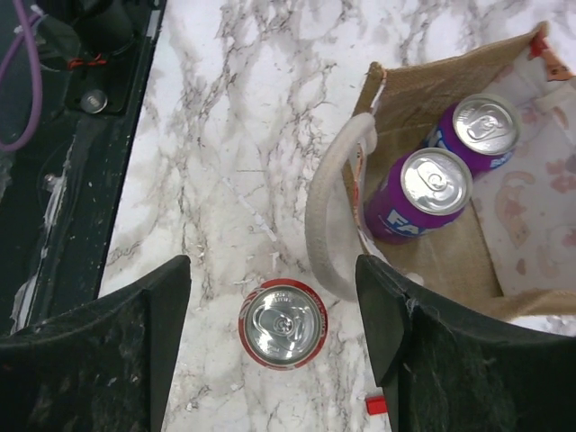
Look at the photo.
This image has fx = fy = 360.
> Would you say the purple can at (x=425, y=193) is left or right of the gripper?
right
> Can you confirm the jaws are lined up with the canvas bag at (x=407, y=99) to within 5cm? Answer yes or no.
no
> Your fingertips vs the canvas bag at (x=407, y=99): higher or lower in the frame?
lower
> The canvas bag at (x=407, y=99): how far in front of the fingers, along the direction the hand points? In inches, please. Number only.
7.2
